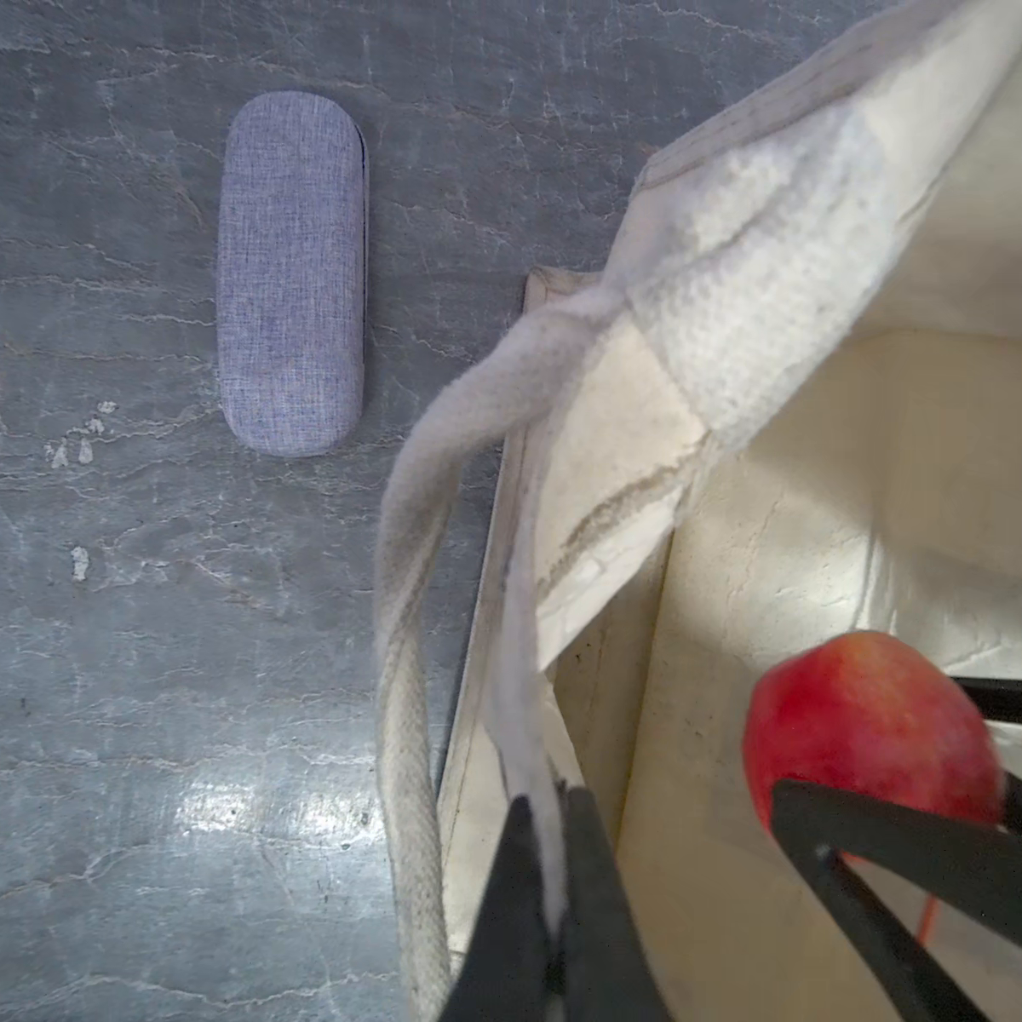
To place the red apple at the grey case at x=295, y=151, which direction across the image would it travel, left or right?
left

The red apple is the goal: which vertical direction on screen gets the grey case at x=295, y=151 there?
down

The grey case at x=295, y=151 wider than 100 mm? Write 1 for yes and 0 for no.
0

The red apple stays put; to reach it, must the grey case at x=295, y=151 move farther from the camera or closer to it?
closer

